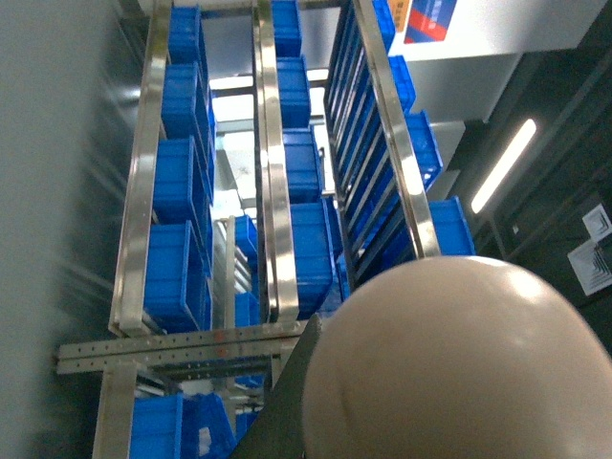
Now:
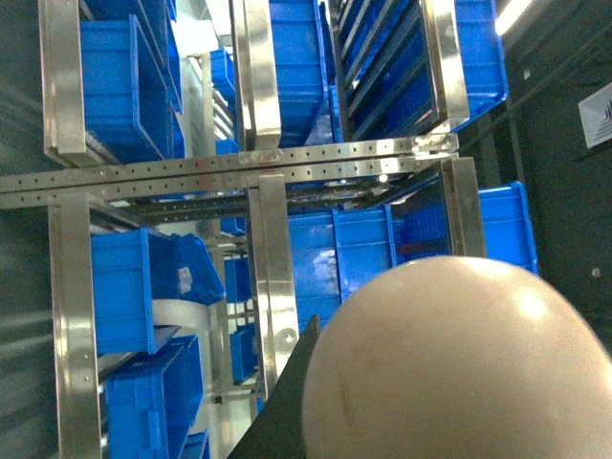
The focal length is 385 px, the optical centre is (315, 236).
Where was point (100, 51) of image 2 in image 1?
[162, 247]
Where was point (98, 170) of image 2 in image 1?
[145, 340]
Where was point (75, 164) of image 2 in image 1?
[127, 335]
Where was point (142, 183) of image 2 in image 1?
[180, 351]
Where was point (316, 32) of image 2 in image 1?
[326, 231]
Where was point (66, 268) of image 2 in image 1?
[109, 431]
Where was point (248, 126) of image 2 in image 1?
[273, 304]
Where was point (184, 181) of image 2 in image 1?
[215, 349]
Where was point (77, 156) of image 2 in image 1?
[133, 330]
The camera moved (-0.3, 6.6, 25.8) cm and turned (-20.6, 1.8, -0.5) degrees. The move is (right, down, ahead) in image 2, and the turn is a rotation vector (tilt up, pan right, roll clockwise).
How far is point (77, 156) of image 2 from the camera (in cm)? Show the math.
Match in image 1: (133, 330)
Lens distortion: small
Without the rotation = (133, 330) rotated by (20.6, -1.8, 0.5) degrees = (122, 188)
Disparity in x = 122 - 77 = 45 px
Pixels from centre = 122 - 315 = -193 px
Depth = (focal length · move right - pixels from centre · move ahead) / disparity = (385 · (-0.3) - (-193) · 25.8) / 45 = (-115.5 - (-4979.4)) / 45 = 4863.9 / 45 = 108.1 cm
